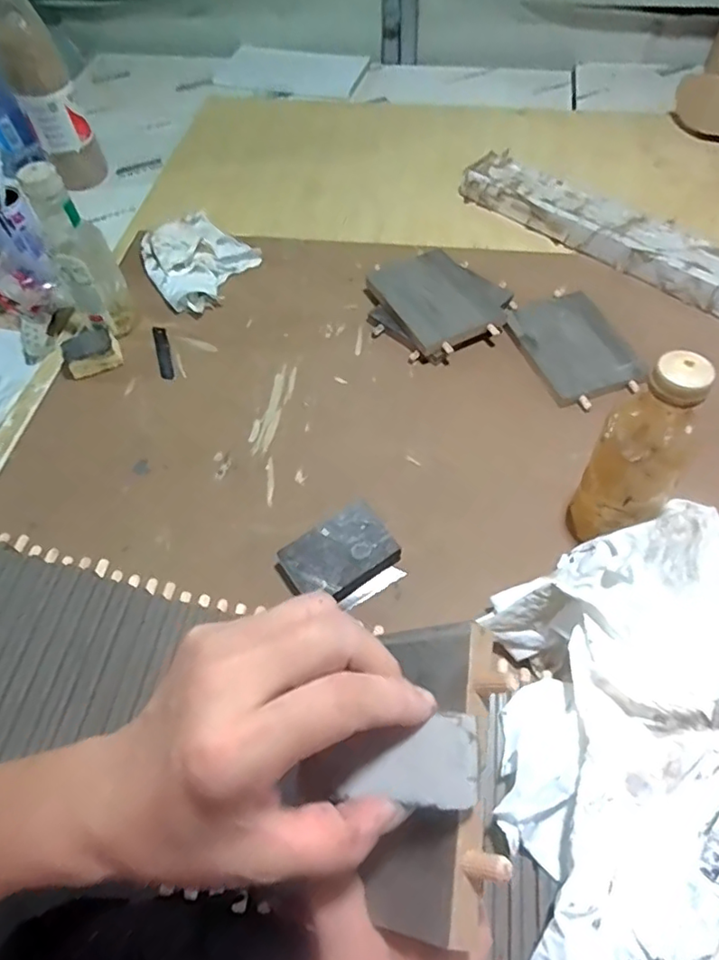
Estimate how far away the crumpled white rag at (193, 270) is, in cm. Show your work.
Opposite edges: (173, 310), (248, 244)
True size ~ 13.8 cm
Apparent size = sqrt((248 - 173)**2 + (310 - 244)**2) = 100 px
Focal length ~ 580 px
Depth = focal length * true size / apparent size = 580 * 13.8 / 100 = 80.0 cm
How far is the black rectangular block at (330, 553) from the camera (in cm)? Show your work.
Opposite edges: (289, 589), (385, 525)
True size ~ 10.9 cm
Apparent size = sqrt((385 - 289)**2 + (589 - 525)**2) = 115 px
Depth = focal length * true size / apparent size = 580 * 10.9 / 115 = 55.0 cm
